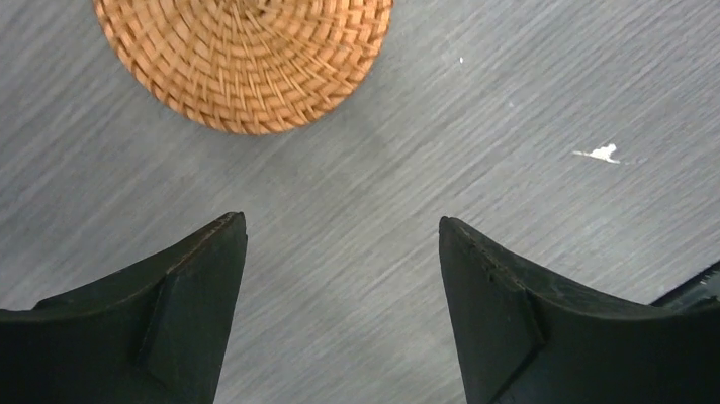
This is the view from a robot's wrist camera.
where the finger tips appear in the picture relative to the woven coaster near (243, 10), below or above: Below
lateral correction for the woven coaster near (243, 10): Left
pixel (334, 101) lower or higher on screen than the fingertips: Higher
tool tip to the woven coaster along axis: 67 millimetres
